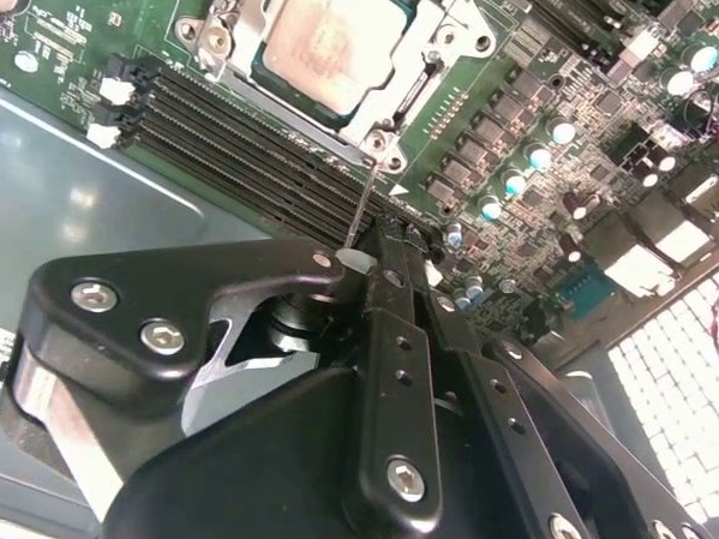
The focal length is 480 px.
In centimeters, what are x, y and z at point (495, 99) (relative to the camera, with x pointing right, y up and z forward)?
(5.2, 6.5, 18.2)

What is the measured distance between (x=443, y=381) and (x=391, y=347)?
0.060ft

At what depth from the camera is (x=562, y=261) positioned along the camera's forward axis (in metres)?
0.224

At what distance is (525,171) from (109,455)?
7.22 inches

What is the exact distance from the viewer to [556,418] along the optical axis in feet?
0.325

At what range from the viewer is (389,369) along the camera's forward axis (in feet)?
0.271

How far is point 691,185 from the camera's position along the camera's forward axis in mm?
185

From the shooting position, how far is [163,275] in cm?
8.0

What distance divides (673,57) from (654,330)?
0.103 meters

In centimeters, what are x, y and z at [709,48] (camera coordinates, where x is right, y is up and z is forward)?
(11.9, 7.5, 16.1)

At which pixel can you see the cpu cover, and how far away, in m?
(241, 18), 0.167 m

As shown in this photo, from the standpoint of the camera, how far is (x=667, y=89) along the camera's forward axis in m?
0.170

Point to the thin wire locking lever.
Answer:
[361, 203]

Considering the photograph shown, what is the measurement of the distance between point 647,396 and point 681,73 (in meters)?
0.118

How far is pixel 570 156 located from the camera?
194mm

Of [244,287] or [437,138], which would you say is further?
[437,138]

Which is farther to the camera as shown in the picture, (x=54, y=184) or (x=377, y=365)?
(x=54, y=184)

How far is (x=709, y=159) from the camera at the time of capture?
185mm

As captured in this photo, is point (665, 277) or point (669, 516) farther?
point (665, 277)
